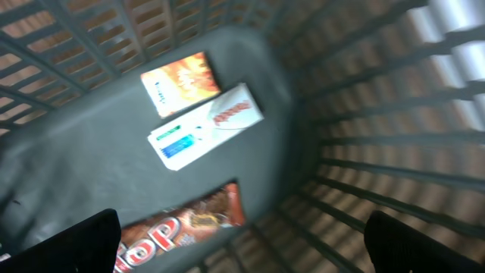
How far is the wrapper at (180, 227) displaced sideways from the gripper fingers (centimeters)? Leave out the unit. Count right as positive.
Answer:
-7.1
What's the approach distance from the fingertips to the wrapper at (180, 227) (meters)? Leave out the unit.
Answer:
0.133
